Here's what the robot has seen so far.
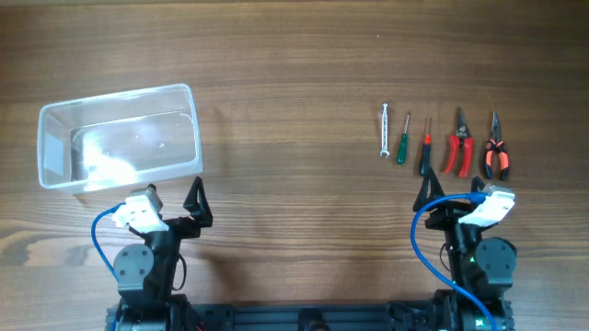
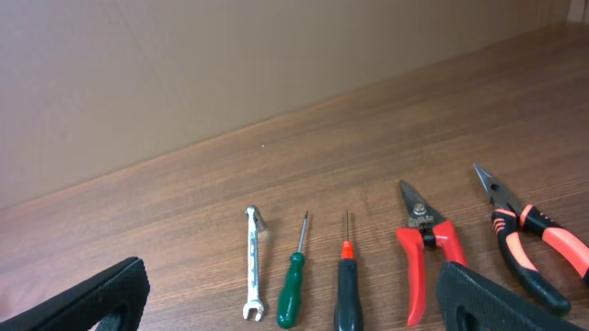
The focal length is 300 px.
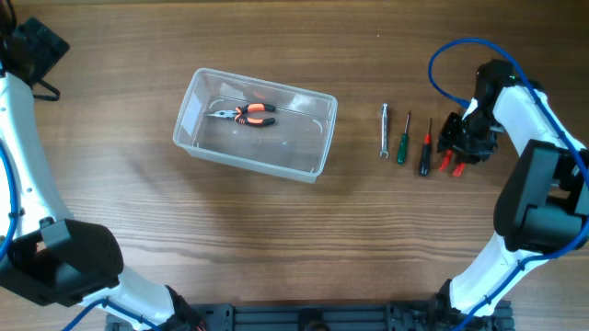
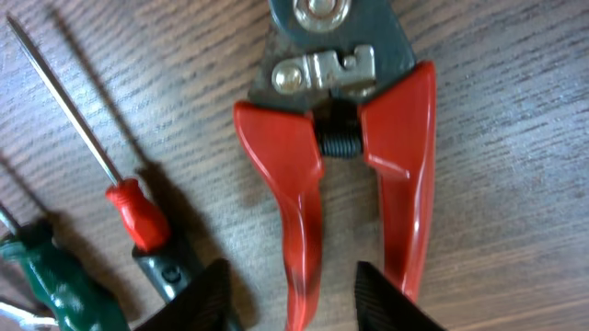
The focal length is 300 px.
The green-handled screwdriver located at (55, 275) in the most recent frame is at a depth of 11.5 cm.
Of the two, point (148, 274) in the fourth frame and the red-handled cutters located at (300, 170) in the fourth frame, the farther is point (148, 274) in the fourth frame.
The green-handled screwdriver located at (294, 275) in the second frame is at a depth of 28.0 cm.
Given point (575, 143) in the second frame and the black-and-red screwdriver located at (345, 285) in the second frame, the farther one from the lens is point (575, 143) in the second frame.
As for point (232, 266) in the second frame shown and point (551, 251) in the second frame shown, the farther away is point (232, 266) in the second frame shown.
